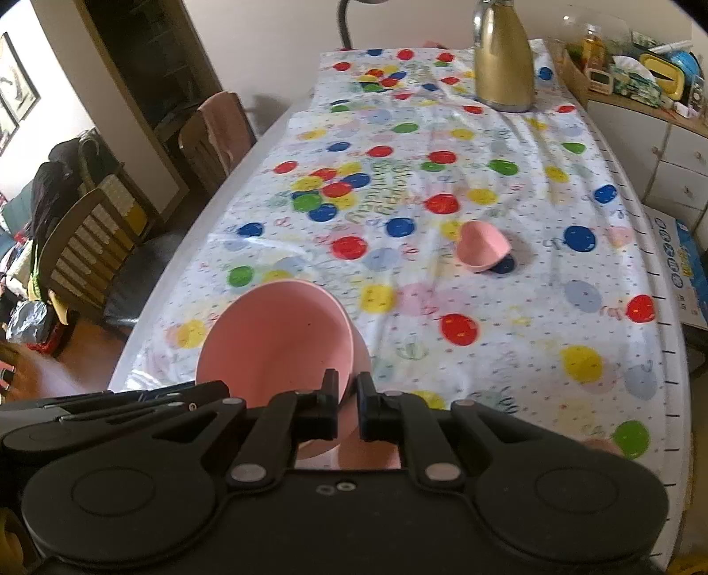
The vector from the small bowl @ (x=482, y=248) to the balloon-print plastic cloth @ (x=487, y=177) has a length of 15.3 centimetres.
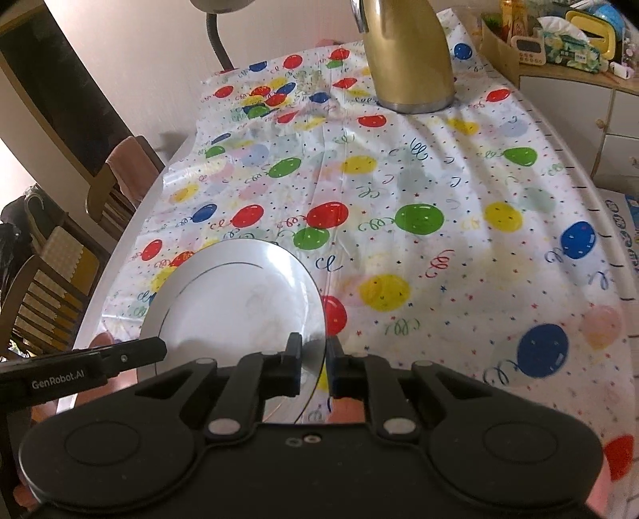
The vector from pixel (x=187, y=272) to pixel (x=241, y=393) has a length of 15.5 centimetres.
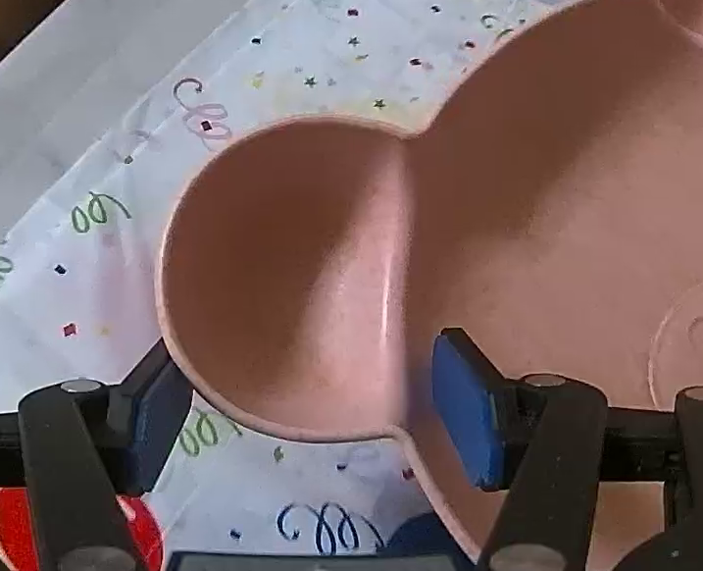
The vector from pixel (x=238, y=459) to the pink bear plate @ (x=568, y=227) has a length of 11.3 centimetres.
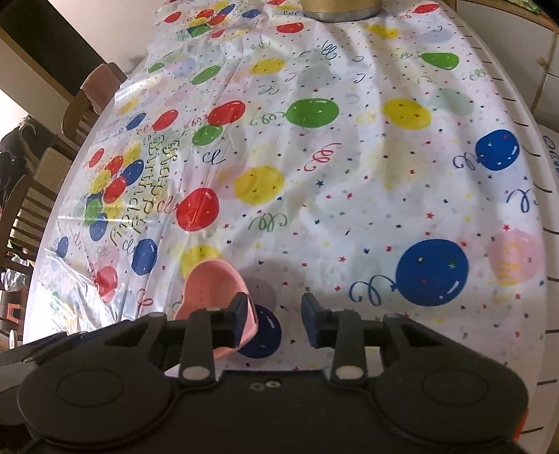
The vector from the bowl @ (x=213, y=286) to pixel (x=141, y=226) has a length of 14.2 centimetres.
